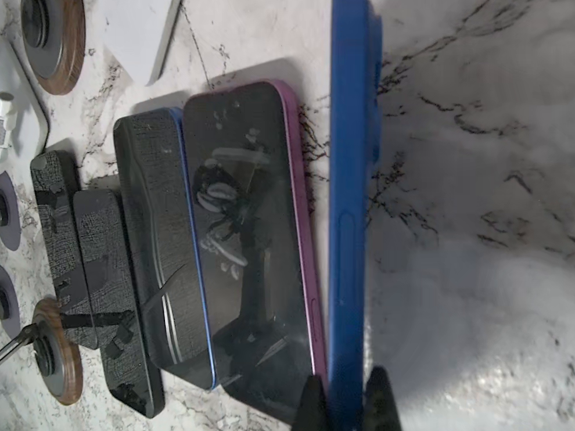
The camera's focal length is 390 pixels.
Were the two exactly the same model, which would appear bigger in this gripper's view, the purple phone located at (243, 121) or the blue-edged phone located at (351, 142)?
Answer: the blue-edged phone
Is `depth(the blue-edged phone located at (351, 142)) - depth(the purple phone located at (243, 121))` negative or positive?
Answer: negative
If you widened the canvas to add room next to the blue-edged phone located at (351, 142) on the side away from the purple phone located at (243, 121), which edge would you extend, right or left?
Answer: right
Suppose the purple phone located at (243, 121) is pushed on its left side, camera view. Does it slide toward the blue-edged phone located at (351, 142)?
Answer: yes
